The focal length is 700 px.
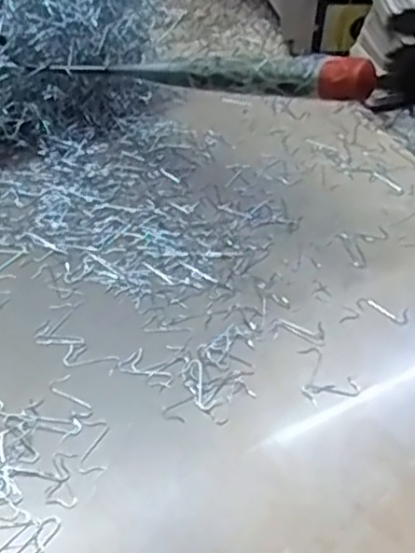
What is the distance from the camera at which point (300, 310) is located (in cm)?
48.8

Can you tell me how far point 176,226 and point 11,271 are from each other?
5.12 inches

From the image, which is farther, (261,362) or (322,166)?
(322,166)

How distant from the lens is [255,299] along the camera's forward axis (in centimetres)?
49.2

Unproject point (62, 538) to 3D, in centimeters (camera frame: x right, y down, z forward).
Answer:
(-7.7, 14.1, 36.3)

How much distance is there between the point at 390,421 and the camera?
0.428 metres

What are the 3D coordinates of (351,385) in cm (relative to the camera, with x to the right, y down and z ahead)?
(8.9, 6.9, 44.3)

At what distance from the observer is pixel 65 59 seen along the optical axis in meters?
0.572

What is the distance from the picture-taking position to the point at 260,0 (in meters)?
0.802

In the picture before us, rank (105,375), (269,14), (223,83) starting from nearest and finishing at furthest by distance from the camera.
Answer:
(105,375) → (223,83) → (269,14)

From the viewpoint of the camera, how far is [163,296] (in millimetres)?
490

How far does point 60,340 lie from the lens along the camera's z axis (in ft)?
1.499

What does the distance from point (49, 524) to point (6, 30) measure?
380 mm

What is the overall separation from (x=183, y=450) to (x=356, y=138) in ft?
1.106

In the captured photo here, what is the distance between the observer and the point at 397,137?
24.83 inches

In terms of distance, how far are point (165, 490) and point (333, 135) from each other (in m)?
0.365

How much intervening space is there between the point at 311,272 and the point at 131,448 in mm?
191

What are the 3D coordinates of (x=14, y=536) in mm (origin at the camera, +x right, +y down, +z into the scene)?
(-103, 140, 361)

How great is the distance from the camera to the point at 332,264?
525mm

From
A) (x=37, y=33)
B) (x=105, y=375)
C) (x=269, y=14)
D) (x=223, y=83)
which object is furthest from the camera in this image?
(x=269, y=14)

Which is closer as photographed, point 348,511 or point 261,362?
point 348,511

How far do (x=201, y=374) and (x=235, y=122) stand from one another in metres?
0.279

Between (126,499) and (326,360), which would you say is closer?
(126,499)
